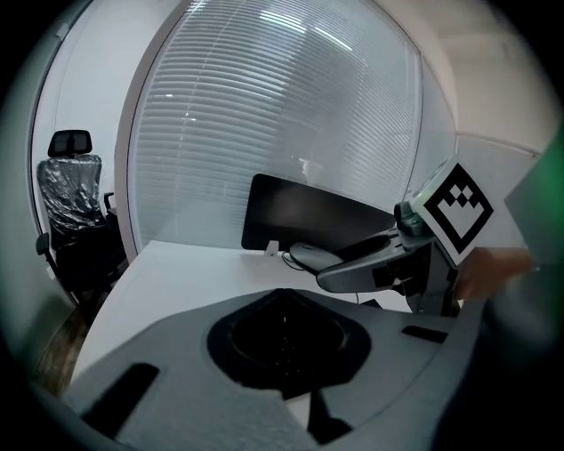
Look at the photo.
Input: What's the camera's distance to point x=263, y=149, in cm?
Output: 36.1 centimetres
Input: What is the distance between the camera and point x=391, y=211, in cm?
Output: 64.9 centimetres
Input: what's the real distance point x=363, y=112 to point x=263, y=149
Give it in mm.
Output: 441 millimetres
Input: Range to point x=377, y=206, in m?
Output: 0.595 metres
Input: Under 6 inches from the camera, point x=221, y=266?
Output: no
